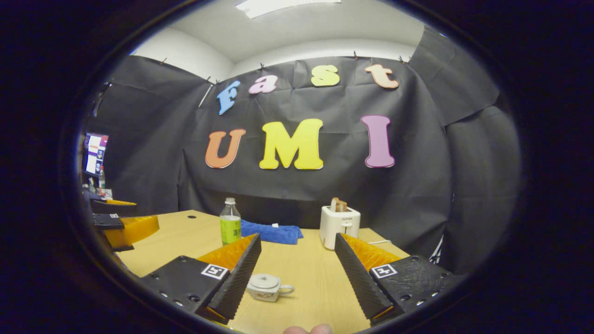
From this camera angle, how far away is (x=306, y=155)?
745 millimetres

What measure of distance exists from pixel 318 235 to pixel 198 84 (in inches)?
73.88

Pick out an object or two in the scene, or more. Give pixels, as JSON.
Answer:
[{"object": "lit screen", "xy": [94, 153]}, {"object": "small white teapot", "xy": [267, 286]}]

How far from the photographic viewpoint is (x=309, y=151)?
2.441ft

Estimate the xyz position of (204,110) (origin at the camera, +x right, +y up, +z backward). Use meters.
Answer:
(-0.876, 0.650, -1.062)

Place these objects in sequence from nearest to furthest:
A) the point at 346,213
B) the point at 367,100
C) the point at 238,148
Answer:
1. the point at 346,213
2. the point at 367,100
3. the point at 238,148

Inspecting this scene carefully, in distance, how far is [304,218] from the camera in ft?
2.308

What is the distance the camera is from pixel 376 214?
2.099ft

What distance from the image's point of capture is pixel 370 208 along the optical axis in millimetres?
646

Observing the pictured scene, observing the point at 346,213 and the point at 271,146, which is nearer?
the point at 346,213

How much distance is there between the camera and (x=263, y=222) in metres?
0.744

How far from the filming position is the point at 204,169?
885 millimetres

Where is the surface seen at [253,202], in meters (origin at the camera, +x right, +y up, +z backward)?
(-0.245, -0.193, -0.759)

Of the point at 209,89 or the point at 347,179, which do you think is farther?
the point at 209,89

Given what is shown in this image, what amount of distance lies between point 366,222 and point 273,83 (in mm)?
1223

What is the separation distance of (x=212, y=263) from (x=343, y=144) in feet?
2.381

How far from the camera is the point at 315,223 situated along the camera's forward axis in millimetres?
693

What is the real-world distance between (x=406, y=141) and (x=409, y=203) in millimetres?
360
